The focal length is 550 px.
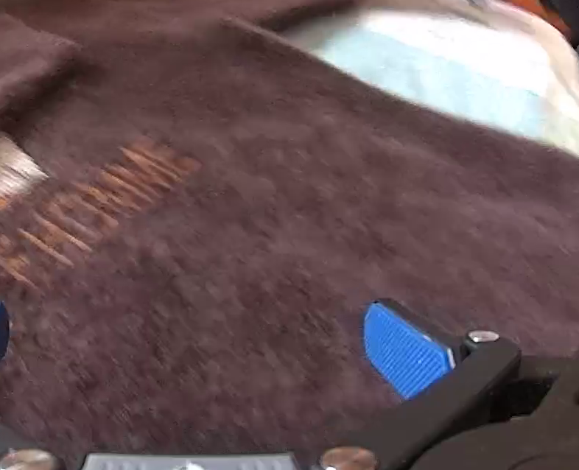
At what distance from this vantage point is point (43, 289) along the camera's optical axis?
0.182 m

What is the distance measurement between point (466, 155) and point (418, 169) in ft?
0.139

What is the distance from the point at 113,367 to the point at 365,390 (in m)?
0.084

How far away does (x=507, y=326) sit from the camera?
217 mm

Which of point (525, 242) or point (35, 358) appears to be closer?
point (35, 358)

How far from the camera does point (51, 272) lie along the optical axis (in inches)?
7.43

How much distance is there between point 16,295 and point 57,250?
0.027m

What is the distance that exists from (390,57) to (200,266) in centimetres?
30.6

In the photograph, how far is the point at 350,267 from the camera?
0.226 metres

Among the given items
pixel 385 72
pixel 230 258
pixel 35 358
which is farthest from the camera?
pixel 385 72

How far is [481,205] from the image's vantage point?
281 mm

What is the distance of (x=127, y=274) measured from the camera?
197 millimetres

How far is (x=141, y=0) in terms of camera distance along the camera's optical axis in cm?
37.9

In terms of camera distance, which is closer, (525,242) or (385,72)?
(525,242)

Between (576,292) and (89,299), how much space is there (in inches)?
8.63

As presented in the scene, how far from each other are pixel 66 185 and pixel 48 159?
0.84 inches

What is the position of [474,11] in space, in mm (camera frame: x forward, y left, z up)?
(607, -236, 262)

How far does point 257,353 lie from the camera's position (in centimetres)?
18.5

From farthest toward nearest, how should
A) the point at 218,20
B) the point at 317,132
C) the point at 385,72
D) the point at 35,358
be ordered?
the point at 385,72 → the point at 218,20 → the point at 317,132 → the point at 35,358

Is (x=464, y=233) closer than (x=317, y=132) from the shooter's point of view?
Yes

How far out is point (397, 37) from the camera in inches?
19.09

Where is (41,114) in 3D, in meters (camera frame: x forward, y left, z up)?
(0.260, 0.128, 0.062)

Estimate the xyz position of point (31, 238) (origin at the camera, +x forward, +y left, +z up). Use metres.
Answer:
(0.198, 0.100, -0.003)
